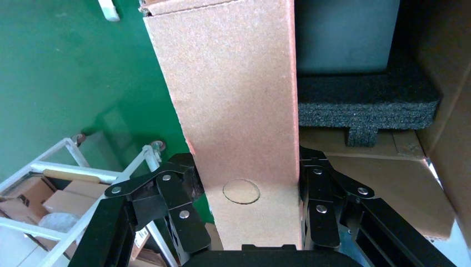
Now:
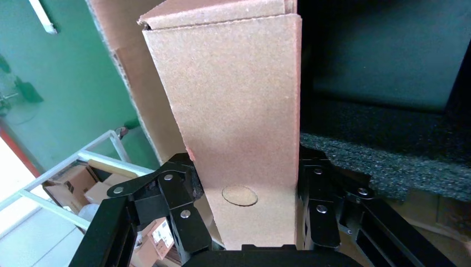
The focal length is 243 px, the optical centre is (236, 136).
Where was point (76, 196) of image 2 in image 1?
[32, 208]
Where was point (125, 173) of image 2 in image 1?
[87, 179]
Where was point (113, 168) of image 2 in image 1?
[72, 175]
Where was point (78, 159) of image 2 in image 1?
[31, 171]
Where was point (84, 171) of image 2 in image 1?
[39, 182]
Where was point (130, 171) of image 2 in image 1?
[92, 176]
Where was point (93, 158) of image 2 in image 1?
[48, 167]
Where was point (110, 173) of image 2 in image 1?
[69, 181]
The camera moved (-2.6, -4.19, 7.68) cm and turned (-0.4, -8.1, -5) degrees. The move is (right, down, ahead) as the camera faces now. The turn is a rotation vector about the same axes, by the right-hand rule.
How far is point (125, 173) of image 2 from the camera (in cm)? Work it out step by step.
Match in image 1: (87, 179)
Lens distortion: small
Without the rotation = (87, 179) rotated by (0.4, 8.1, 5) degrees = (128, 163)
Disparity in y = 163 − 173 = -10 px
Pixels from centre = 163 − 136 = 27 px
Depth = (focal length × move down − pixels from centre × move ahead) ÷ disparity = (243 × (-4.19) − 27 × 7.68) ÷ (-10) = (-1018.17 − 207.36) ÷ (-10) = -1225.53 ÷ (-10) = 122.6 cm
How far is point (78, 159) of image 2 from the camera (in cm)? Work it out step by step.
Match in image 1: (31, 171)
Lens distortion: small
Without the rotation = (31, 171) rotated by (0.4, 8.1, 5) degrees = (82, 151)
Disparity in y = 151 − 159 = -8 px, too small to triangulate
Estimated depth ≈ 139.2 cm
